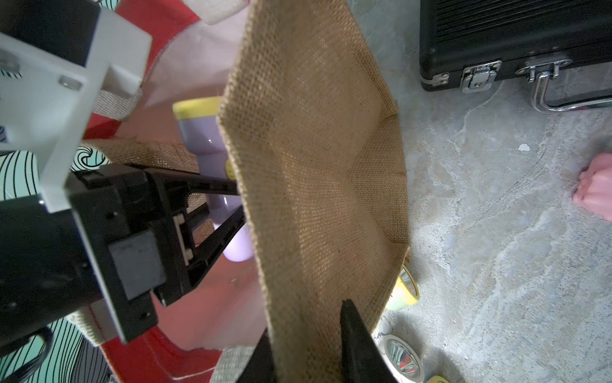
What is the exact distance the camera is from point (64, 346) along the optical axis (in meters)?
0.529

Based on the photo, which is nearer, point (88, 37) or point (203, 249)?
point (88, 37)

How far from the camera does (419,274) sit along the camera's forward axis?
249mm

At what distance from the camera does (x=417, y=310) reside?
9.67 inches

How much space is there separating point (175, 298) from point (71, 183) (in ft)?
0.231

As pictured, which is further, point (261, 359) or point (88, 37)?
point (88, 37)

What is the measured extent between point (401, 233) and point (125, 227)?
0.797 ft

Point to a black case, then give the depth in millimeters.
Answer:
(513,40), 180 millimeters

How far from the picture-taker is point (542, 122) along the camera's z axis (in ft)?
0.690

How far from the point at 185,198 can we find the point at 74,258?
51 millimetres

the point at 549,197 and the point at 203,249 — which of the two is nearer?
the point at 203,249

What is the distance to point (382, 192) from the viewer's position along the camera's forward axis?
0.813 ft

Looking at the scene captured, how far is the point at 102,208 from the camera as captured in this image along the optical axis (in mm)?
90

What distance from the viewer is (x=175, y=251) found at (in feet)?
0.380

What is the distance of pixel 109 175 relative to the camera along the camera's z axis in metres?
0.095

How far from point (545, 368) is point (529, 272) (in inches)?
3.10

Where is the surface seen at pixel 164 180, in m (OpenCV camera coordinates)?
(-0.079, -0.004, 0.116)

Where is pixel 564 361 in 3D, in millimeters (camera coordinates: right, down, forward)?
(227, 143, 190)
